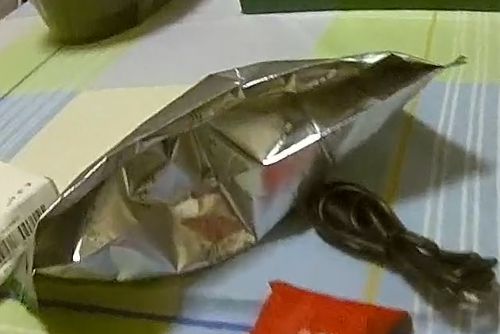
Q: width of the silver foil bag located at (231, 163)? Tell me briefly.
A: About 5.9 cm.
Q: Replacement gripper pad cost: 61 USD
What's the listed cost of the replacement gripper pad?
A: The replacement gripper pad costs 61 USD.
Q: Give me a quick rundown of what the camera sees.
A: A crumpled silver foil bag lies on a plaid tablecloth in green, blue and white. A coiled dark cable is to its right, a red item sits at the bottom edge, and part of a white box with a barcode shows at the left. Two green objects are cut off along the top edge.
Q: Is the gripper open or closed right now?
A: Can't tell, no gripper fingers are visible in the frame.
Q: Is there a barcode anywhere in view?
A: Yes, there is.
